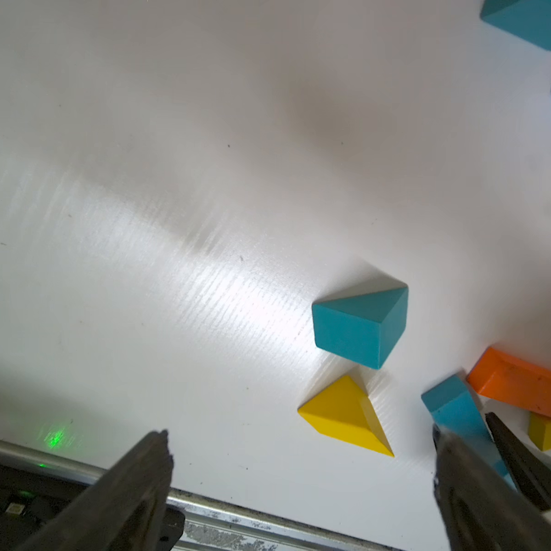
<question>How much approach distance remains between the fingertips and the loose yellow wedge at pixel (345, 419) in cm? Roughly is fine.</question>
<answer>6 cm.</answer>
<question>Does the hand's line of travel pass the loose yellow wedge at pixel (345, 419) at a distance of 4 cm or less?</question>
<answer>No.</answer>
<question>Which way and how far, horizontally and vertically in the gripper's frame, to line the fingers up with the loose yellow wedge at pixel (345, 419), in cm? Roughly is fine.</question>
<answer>Right by 2 cm, then down by 6 cm.</answer>
